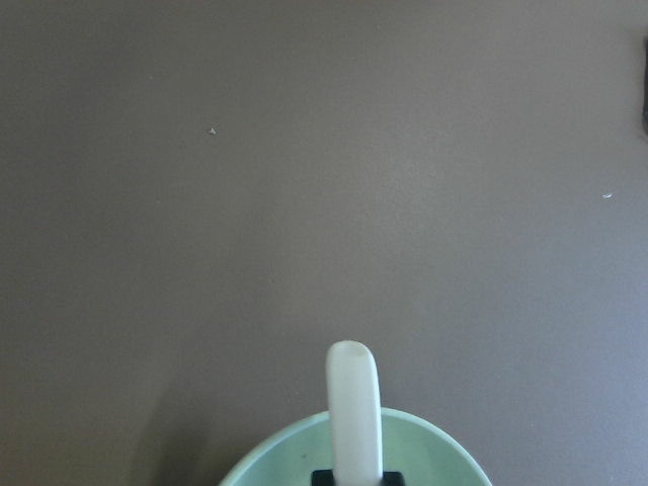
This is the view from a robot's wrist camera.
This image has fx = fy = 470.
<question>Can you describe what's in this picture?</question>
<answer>A smooth white rounded piece extends up over the rim of a pale green round object on a plain dark grey-brown surface, with a bit of something dark at the right edge.</answer>
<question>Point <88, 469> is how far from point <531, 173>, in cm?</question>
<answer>31.2 cm</answer>
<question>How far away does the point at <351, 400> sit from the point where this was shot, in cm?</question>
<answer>14.8 cm</answer>
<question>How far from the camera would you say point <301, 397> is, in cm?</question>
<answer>23.4 cm</answer>
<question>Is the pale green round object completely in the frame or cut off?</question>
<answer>Cut off at the bottom</answer>
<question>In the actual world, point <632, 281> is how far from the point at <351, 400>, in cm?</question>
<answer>28.4 cm</answer>
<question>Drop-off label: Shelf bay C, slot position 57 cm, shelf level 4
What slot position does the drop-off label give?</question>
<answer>The label gives a slot position of 57 cm.</answer>
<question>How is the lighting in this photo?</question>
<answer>The lighting is dim and uneven, with the left side darker than the right.</answer>
